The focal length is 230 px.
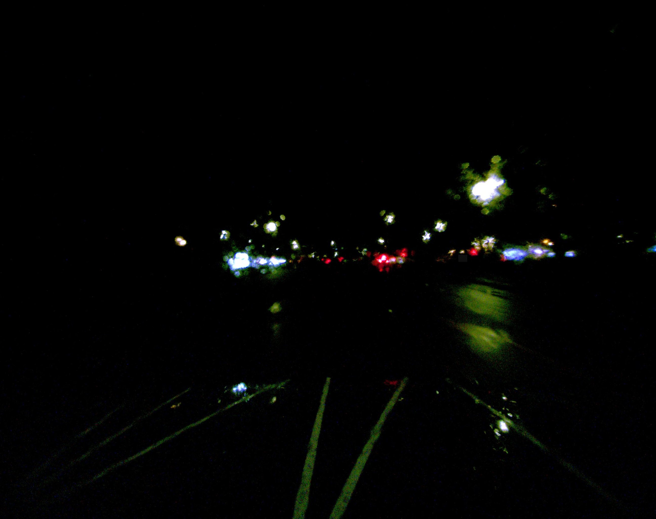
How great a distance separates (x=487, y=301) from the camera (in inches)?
326

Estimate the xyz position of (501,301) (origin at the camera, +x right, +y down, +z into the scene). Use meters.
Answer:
(6.34, 1.44, 8.45)

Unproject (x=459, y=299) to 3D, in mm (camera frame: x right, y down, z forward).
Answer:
(4881, 1415, 8638)

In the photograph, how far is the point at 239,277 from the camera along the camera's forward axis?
18.4 m

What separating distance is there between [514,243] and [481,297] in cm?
6037

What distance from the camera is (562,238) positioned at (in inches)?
2051

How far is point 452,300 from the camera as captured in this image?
8.61 m

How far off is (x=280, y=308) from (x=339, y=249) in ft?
116

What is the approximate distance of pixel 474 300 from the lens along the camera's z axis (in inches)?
331

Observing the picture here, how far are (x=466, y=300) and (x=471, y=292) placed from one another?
2202 mm

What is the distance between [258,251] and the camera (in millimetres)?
49844

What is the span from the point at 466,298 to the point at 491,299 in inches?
38.4

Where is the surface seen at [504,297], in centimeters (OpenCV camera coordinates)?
(706, 141, 931)

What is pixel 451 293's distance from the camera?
34.1 ft

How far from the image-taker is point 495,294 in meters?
9.82

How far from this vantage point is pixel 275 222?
3877cm

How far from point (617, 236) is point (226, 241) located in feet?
295
